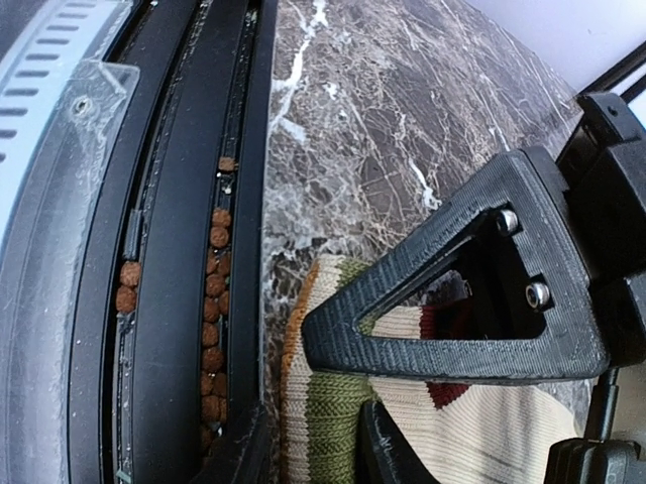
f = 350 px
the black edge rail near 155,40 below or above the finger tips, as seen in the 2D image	Above.
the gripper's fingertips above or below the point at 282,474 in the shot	Above.
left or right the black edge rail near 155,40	Left.
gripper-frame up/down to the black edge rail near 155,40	Up by 12cm.
